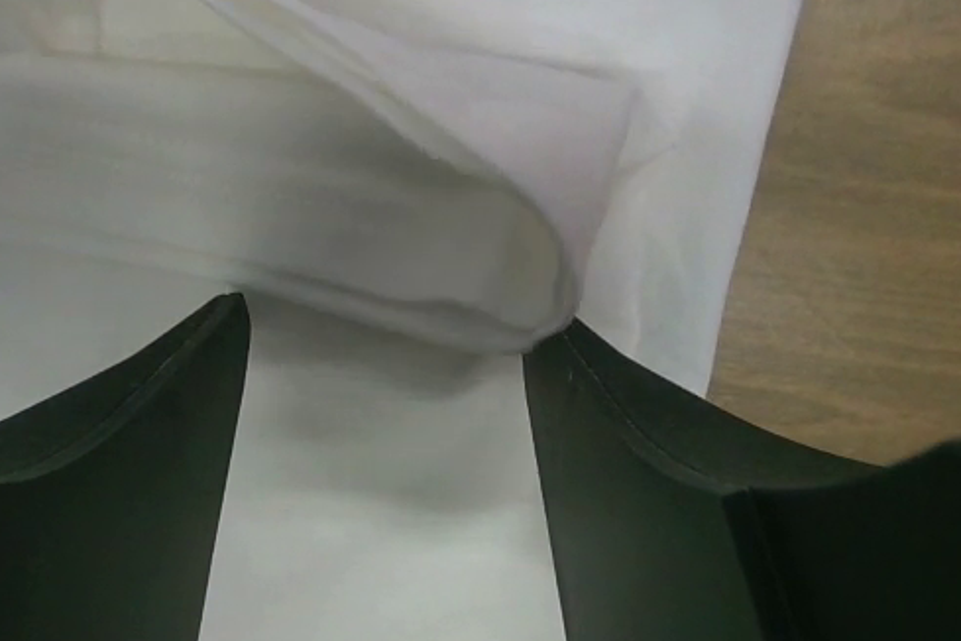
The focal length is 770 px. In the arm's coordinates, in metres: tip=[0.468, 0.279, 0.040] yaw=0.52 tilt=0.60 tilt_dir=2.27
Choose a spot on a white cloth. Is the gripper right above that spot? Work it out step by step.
White cloth: at (388, 30)
Where the gripper would land: (389, 289)
Offset right in the image ~ 0.000 m
Offset up in the image ~ 0.053 m
Image right, in the arm's axes = (cos(yaw), sin(yaw)) = (cos(0.52), sin(0.52)) = (0.868, 0.497)
Image up, in the arm's axes = (-sin(yaw), cos(yaw)) = (-0.497, 0.868)
Move = offset right * image right + offset up * image up = 0.000 * (0.868, 0.497) + 0.053 * (-0.497, 0.868) = (-0.026, 0.046) m
Target = tip + move = (0.468, 0.279) + (-0.026, 0.046) = (0.442, 0.325) m
Distance to move = sqrt((-0.026)**2 + 0.046**2) = 0.053 m
Lined up (within 0.02 m)? 0.053 >= 0.02, so no
